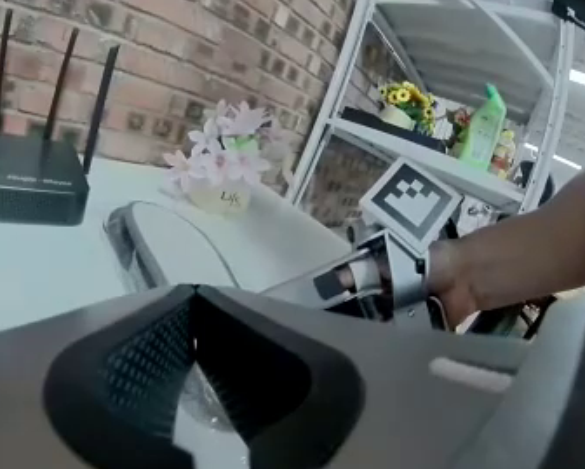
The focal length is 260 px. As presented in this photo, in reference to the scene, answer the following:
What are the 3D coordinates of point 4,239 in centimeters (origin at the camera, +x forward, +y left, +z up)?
(15.3, 25.8, -2.8)

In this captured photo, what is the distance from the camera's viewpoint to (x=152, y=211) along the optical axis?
1.120ft

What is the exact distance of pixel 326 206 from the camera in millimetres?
1205

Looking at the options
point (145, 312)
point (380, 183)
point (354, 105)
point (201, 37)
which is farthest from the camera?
point (354, 105)

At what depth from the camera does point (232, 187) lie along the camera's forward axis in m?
0.450

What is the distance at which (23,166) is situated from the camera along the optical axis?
0.181 meters

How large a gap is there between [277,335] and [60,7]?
0.522 meters

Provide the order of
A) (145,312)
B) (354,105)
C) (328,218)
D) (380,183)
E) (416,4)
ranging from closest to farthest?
(145,312)
(380,183)
(416,4)
(354,105)
(328,218)

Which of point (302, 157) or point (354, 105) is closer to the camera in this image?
point (302, 157)

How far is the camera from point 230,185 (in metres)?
0.446

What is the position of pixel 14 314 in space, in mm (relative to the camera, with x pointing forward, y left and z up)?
(125, 187, -78)

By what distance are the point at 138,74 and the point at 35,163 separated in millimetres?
283

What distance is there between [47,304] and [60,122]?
37.2 cm

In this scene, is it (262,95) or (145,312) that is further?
(262,95)

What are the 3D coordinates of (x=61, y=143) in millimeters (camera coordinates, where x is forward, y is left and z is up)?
(271, 339, 119)

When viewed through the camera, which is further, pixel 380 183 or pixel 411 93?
pixel 411 93

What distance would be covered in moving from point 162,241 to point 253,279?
125mm

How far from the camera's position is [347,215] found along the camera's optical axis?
1417mm

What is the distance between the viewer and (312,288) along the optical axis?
9.03 inches

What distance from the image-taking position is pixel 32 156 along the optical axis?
206mm

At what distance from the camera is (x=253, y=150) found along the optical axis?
0.388m

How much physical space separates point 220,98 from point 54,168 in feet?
1.376

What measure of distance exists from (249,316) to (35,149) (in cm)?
36.2
